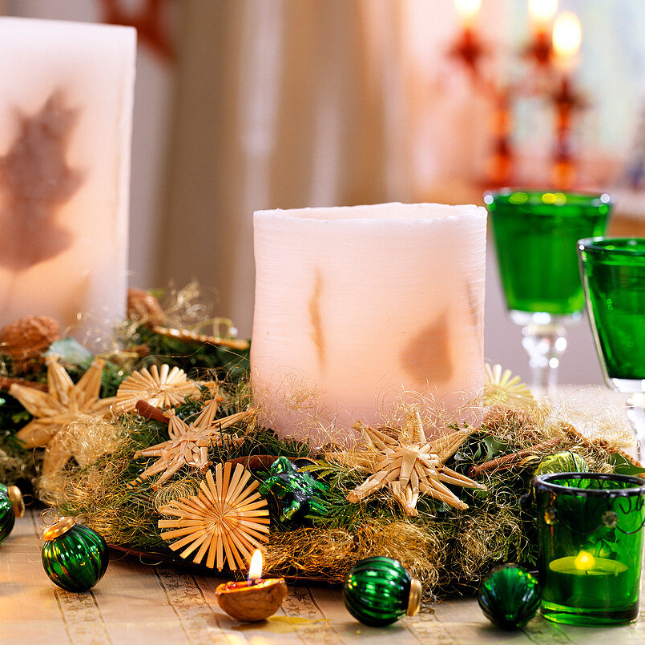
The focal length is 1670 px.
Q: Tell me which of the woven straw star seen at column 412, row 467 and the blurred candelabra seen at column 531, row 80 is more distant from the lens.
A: Looks like the blurred candelabra.
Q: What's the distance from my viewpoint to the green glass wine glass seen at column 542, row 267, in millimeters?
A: The green glass wine glass seen at column 542, row 267 sits about 1104 mm away.
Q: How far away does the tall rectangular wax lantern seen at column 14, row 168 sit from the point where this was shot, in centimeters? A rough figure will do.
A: Roughly 104 cm.
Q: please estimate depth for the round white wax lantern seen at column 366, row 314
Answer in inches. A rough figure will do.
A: Maybe 34 in.
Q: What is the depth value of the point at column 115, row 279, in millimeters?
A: Maybe 1079 mm.
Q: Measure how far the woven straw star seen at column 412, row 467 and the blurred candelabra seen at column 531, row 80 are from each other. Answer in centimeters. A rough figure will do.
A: Around 167 cm, point to point.
